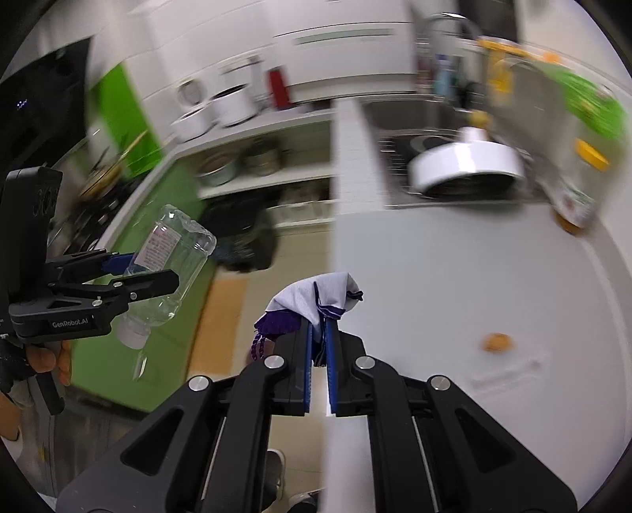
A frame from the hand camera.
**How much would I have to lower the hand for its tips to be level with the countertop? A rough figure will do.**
16 cm

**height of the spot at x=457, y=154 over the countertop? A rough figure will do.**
10 cm

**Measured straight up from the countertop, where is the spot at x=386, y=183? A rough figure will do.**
0 cm

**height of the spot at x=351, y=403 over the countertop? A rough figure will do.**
20 cm

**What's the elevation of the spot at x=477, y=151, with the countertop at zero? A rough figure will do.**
11 cm

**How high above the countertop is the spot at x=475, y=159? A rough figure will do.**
10 cm

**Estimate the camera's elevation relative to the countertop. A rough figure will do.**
28 cm

